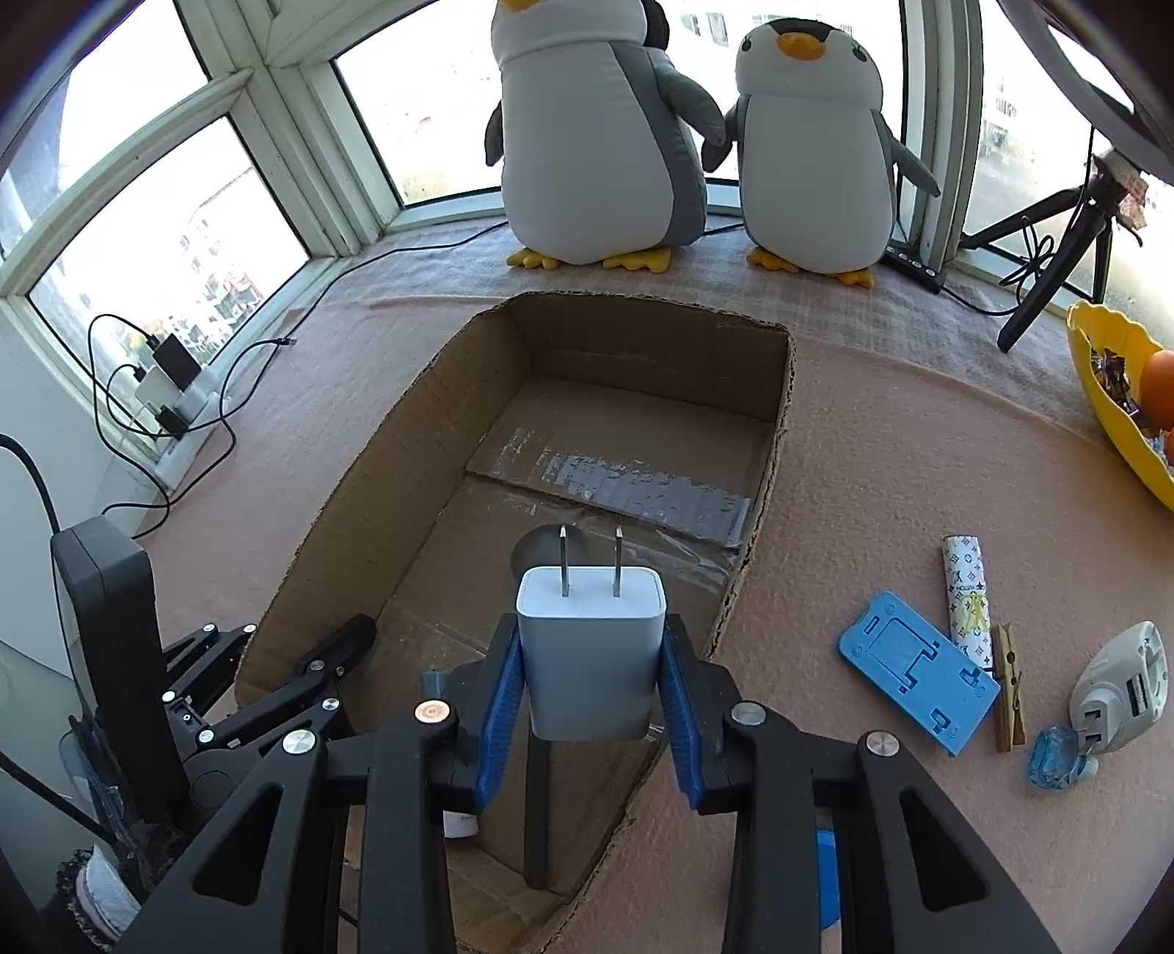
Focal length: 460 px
toward the white wall charger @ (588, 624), the camera-relative depth direction for the cardboard box @ (593, 412): closer
Along the image's vertical axis, the white wall charger is displaced from the cardboard box @ (593, 412) in this direction: down.
